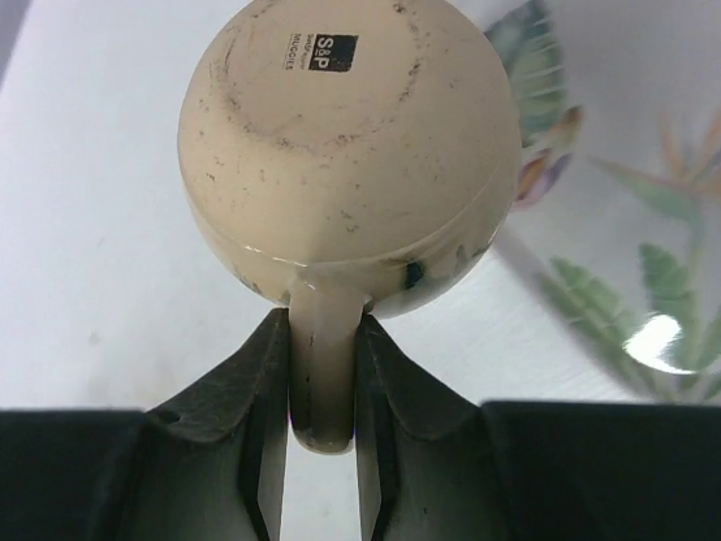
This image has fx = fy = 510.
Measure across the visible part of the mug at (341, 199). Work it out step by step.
Real size ≈ 8.4 cm
Opposite edges: (187, 92), (457, 280)
Size in pixels = √((457 − 187)² + (280 − 92)²) = 329 px
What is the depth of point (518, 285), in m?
0.27
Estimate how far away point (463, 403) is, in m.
0.08
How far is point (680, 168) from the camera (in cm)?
21.9
